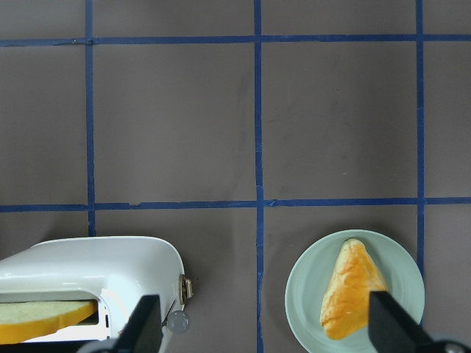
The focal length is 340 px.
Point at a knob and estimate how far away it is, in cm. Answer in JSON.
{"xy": [176, 321], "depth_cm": 35.7}
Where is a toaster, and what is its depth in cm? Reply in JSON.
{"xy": [96, 264], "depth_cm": 36.0}
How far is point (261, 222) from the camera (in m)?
0.499
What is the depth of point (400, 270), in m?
0.493
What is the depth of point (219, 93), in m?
0.492
